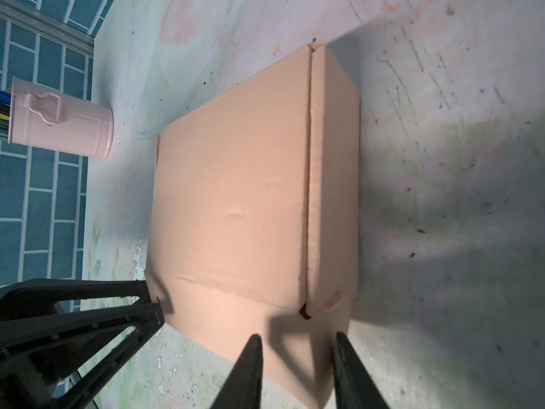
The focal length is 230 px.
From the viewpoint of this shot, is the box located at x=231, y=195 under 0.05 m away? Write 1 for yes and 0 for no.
0
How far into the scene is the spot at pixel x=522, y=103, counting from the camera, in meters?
0.081 m
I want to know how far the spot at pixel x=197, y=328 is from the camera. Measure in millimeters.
138 mm
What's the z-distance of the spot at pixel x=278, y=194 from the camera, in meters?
0.096 m
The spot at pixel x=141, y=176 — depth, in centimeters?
34.7 cm
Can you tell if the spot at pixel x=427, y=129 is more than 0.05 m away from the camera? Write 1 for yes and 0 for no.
1
